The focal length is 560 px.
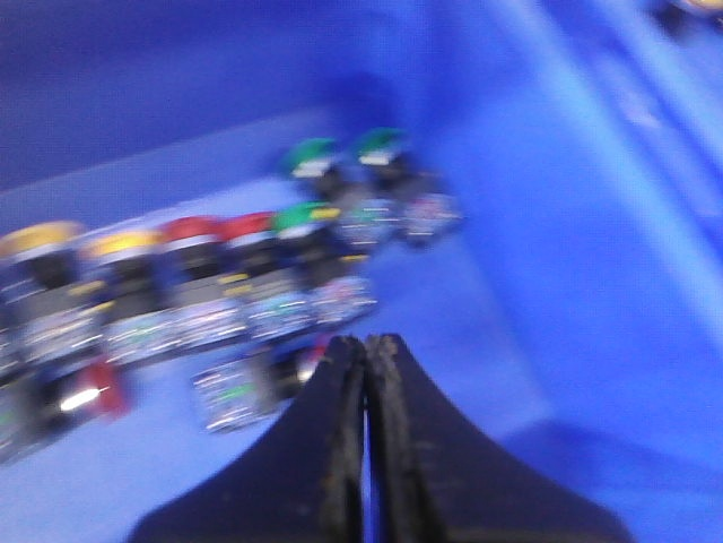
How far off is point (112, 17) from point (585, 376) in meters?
0.293

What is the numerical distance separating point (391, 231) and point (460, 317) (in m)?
0.070

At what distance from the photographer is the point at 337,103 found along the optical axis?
0.374 meters

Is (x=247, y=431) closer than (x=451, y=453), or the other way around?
(x=451, y=453)

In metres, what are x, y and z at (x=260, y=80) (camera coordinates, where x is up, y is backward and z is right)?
(0.099, -0.331, -0.060)

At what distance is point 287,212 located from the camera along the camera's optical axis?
1.044 feet

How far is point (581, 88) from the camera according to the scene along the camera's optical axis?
9.17 inches

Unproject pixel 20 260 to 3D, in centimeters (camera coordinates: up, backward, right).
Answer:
(-0.6, -29.4, -17.9)

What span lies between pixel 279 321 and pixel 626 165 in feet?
0.606

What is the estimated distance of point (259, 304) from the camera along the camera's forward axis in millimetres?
304

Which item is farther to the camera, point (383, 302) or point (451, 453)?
point (383, 302)

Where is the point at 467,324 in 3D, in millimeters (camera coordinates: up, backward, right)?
(-47, -350, 66)

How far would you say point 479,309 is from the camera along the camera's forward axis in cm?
35.3

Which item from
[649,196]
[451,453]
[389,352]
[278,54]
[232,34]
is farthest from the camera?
[278,54]

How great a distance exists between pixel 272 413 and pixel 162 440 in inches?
2.40

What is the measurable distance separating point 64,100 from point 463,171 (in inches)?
8.53

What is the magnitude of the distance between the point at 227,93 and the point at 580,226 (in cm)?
21.0

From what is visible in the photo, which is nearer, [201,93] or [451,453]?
[451,453]

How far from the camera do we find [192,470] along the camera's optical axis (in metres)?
0.301

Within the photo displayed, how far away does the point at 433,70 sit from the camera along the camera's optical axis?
1.018 feet

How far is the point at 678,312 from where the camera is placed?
0.735 ft

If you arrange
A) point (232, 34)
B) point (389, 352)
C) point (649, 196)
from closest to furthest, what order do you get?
point (389, 352), point (649, 196), point (232, 34)

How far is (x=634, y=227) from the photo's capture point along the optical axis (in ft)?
0.753
